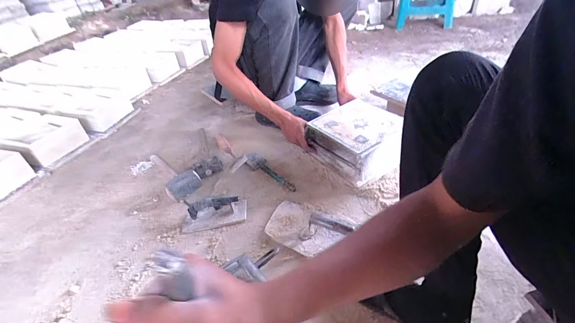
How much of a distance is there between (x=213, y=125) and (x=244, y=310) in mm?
1003

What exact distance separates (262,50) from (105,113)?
32.74 inches

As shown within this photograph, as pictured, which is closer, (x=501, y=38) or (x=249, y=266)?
(x=249, y=266)

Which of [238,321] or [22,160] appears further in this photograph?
[22,160]

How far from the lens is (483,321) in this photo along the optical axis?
555 millimetres

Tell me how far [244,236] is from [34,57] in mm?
1765

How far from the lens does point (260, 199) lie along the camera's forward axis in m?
0.839

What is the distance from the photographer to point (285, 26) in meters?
0.798

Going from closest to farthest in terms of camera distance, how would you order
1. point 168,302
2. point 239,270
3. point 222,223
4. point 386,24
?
1. point 168,302
2. point 239,270
3. point 222,223
4. point 386,24

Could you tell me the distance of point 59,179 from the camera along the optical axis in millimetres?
1001

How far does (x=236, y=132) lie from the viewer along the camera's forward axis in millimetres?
1097

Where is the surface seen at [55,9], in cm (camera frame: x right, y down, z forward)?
(-139.3, -91.3, 174.0)

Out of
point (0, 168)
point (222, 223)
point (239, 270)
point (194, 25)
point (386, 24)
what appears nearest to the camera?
point (239, 270)

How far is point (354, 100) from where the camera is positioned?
99.2 centimetres

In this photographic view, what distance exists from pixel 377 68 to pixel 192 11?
1.753m

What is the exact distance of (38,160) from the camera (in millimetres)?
1026

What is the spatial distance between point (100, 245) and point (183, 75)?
111.3cm

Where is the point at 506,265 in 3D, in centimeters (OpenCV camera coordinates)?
(46.6, 22.2, 61.5)

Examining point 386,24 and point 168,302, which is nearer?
point 168,302

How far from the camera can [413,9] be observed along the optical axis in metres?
2.384

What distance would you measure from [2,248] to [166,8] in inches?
78.96

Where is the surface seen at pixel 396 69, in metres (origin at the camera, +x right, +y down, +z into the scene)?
(0.571, -0.480, 1.512)

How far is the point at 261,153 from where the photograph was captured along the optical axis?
98.8 cm
